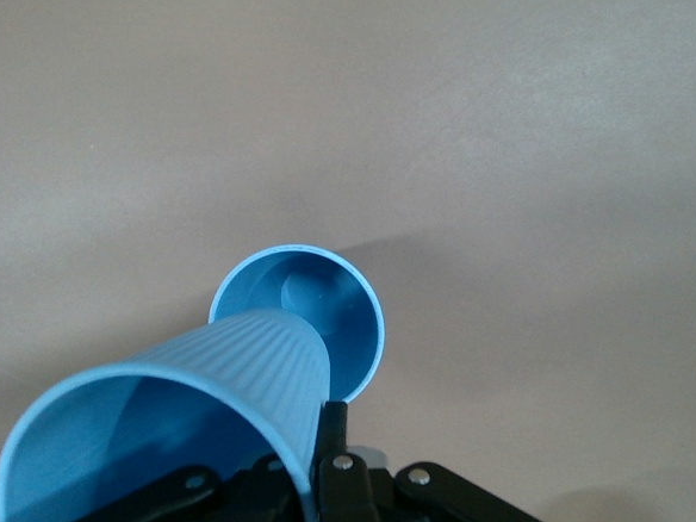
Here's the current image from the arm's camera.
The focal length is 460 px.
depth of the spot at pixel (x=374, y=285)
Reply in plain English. The spot at pixel (x=374, y=285) has a depth from the camera of 13 in.
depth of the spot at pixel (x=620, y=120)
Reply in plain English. The spot at pixel (x=620, y=120) has a depth from the camera of 12 in.
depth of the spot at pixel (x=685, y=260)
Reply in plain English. The spot at pixel (x=685, y=260) has a depth from the camera of 12 in.
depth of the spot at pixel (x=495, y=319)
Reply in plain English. The spot at pixel (x=495, y=319) has a depth from the camera of 12 in.
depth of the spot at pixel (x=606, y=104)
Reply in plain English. The spot at pixel (x=606, y=104) has a depth from the camera of 12 in.
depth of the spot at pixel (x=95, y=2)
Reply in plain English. The spot at pixel (x=95, y=2) has a depth from the camera of 12 in.
